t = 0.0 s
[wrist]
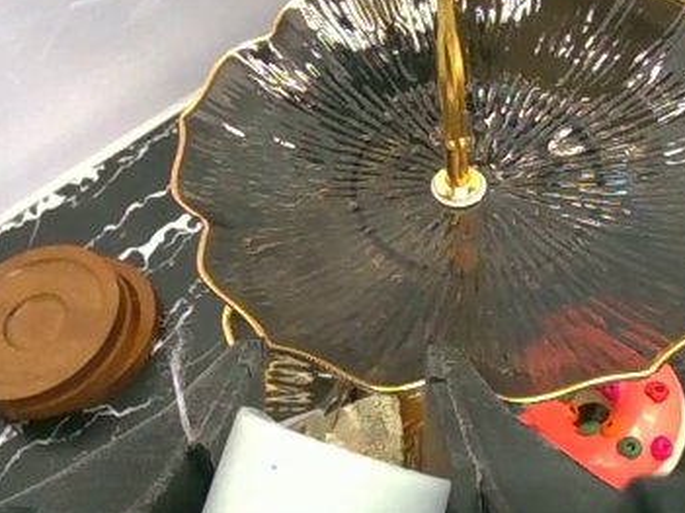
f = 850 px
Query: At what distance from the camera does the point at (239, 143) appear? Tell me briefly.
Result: Somewhere near 249 mm.
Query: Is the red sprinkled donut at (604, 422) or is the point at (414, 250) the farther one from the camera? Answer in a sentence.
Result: The red sprinkled donut at (604, 422) is the more distant one.
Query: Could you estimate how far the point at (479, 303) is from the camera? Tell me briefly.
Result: Looks like 222 mm.
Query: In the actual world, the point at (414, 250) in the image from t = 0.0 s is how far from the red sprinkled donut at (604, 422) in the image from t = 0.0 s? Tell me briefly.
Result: roughly 108 mm
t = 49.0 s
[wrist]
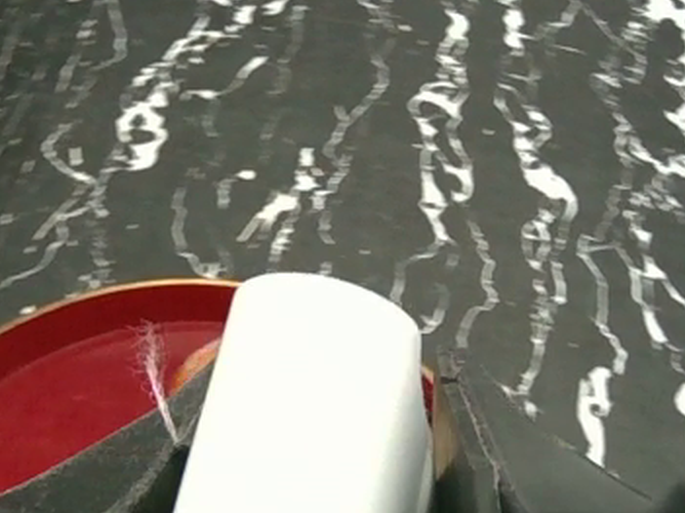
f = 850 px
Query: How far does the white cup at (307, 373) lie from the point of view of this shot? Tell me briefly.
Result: Looks like 106 mm.
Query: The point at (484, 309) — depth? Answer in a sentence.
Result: The depth is 410 mm.
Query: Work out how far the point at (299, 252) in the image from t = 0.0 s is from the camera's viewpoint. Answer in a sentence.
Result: That's 230 mm.
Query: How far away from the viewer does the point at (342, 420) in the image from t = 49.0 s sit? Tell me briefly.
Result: About 102 mm from the camera.
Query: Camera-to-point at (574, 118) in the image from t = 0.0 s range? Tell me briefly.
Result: Depth: 255 mm.
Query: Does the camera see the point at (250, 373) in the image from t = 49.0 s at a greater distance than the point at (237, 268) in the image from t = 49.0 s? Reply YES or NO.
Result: NO.
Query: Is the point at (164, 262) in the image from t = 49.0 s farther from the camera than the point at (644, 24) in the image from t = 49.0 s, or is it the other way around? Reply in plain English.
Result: The point at (644, 24) in the image from t = 49.0 s, by depth.
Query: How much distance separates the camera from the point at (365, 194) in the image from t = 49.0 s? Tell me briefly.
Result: Approximately 441 mm.
